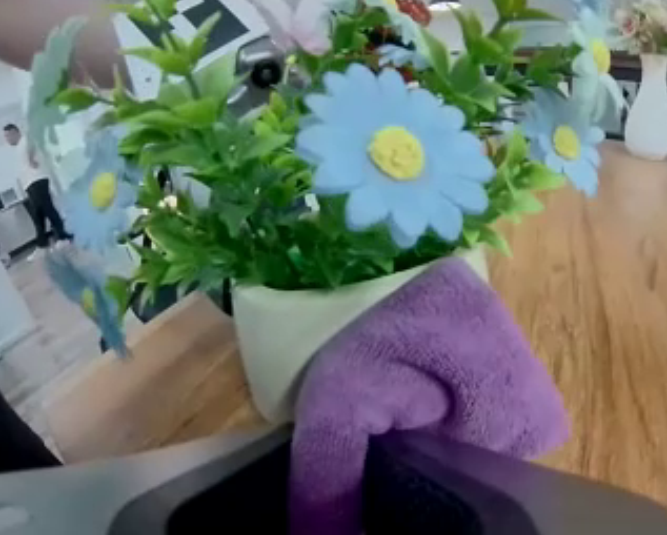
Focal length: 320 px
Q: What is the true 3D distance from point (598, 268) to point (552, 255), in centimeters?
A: about 3.9 cm
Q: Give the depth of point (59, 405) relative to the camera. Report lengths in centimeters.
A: about 16.2 cm
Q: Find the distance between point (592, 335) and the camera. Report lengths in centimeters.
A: about 15.7 cm
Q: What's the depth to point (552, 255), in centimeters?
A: about 23.6 cm
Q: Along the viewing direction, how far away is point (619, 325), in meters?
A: about 0.158 m
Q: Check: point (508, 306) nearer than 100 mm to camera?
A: no
